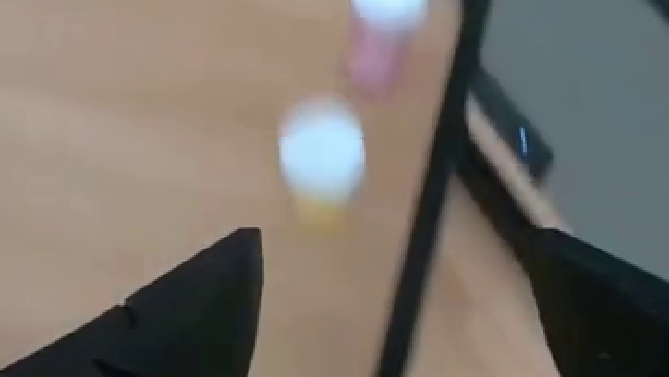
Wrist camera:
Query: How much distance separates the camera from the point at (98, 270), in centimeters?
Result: 23.4 cm.
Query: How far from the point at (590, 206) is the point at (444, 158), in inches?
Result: 46.4 in.
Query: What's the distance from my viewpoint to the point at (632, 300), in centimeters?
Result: 7.6 cm.
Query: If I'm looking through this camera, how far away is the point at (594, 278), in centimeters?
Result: 8.5 cm.
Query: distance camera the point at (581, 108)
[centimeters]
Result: 133.5 cm.
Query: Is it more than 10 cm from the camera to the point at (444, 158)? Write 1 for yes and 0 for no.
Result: 1
